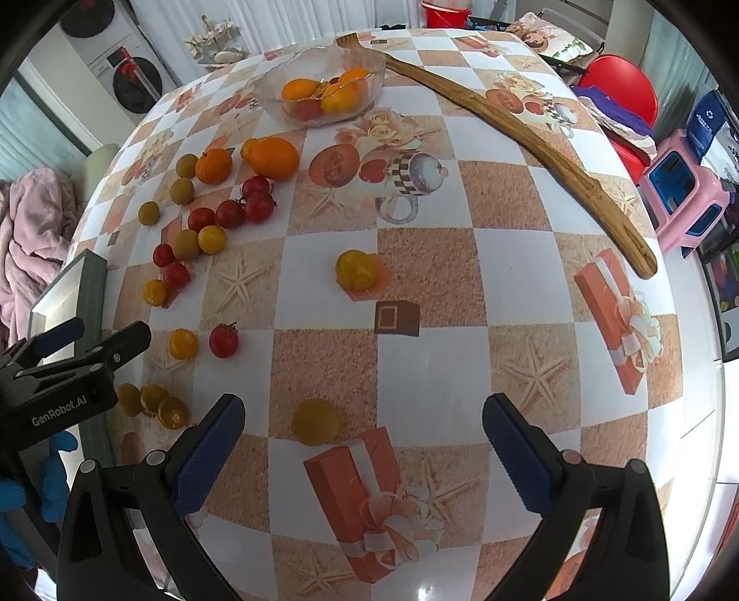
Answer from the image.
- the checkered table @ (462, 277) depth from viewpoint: 0.164 metres
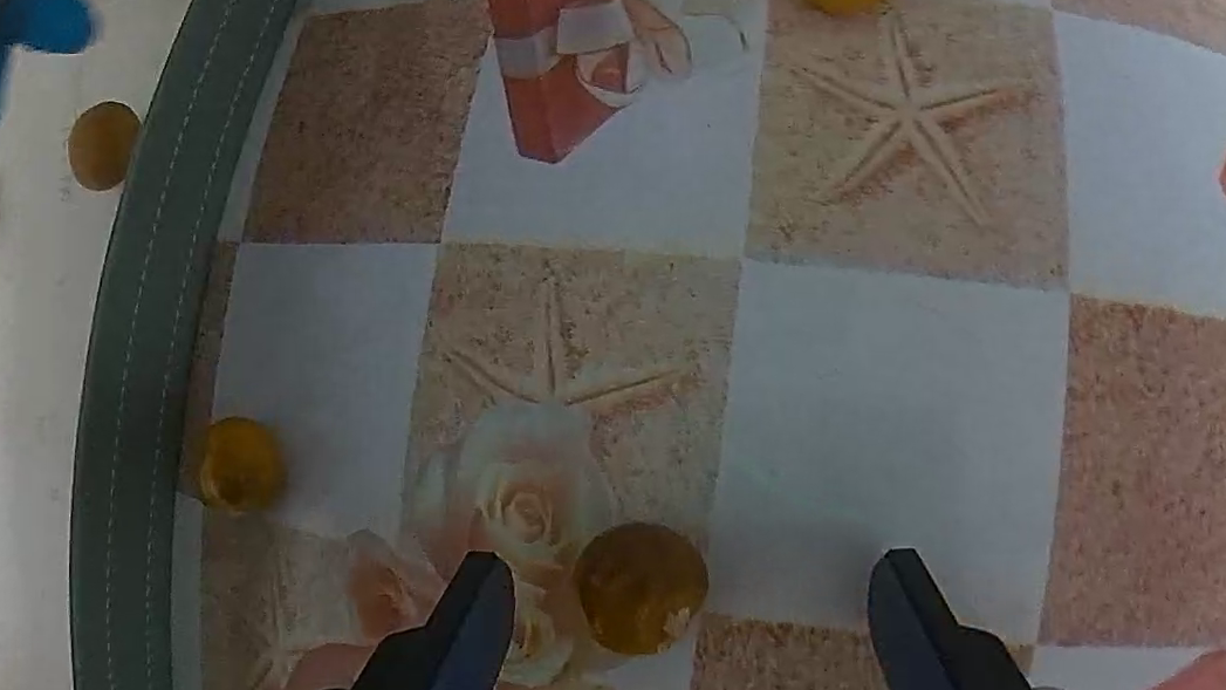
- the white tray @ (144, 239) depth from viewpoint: 0.131 metres
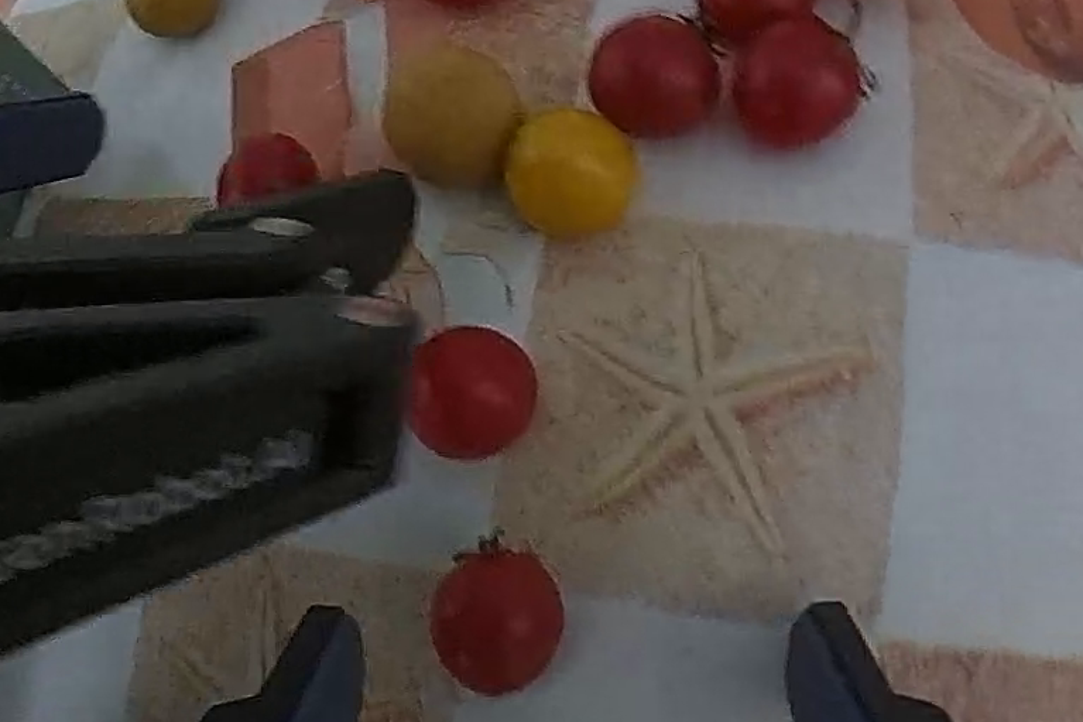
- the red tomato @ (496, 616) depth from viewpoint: 0.121 metres
